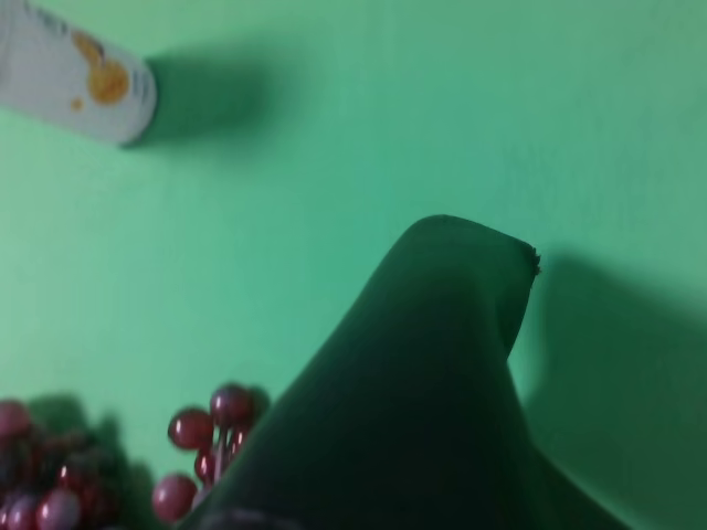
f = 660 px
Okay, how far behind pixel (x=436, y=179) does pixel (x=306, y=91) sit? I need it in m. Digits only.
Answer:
0.043
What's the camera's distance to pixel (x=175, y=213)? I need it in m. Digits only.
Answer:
0.336
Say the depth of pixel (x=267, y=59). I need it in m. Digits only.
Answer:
0.320
